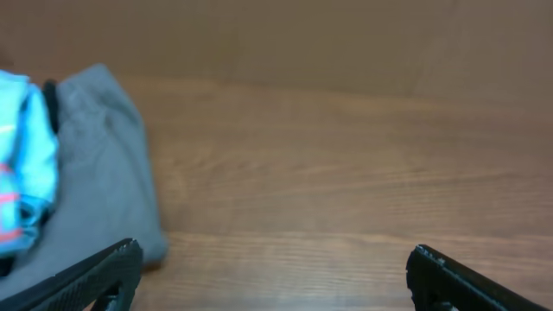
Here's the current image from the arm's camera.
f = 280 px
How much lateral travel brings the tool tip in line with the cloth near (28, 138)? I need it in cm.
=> left 21.6 centimetres
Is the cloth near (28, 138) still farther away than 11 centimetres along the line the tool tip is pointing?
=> yes
